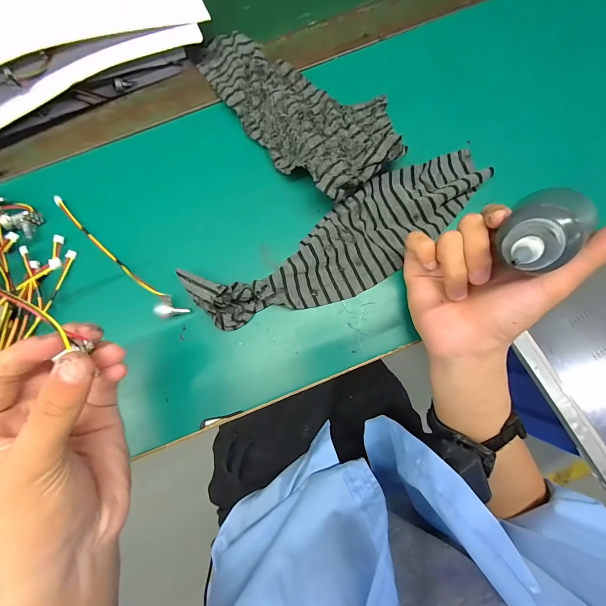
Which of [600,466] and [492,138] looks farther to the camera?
[492,138]

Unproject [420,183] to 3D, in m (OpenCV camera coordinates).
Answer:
(0.116, -0.118, 0.293)

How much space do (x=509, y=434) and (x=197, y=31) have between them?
483 mm

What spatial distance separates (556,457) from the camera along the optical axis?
0.94 meters

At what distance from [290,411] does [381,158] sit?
11.71 inches

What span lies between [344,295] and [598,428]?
72.6 centimetres

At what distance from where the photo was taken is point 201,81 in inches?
12.35

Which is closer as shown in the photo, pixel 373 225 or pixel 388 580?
pixel 388 580

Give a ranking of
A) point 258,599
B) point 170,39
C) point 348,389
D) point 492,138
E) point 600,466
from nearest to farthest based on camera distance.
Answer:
1. point 258,599
2. point 170,39
3. point 348,389
4. point 600,466
5. point 492,138

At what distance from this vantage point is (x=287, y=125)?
293 millimetres

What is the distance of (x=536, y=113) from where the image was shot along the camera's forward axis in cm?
61.2

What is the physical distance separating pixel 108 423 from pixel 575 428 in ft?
2.68

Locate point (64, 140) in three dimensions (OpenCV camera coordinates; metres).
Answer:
(-0.246, -0.167, 0.307)

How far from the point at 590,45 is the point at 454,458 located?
2.329ft

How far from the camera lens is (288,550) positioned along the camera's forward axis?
276 mm

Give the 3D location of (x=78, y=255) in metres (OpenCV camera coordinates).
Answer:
(-0.219, -0.046, 0.290)

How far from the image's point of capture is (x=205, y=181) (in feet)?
1.03

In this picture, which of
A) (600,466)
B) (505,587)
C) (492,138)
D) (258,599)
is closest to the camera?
(505,587)

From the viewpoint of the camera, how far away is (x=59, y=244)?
0.29m

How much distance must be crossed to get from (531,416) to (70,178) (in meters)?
1.00

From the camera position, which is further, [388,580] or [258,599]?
[258,599]

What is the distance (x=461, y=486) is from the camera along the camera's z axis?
0.761 ft

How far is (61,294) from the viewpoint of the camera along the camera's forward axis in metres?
0.28
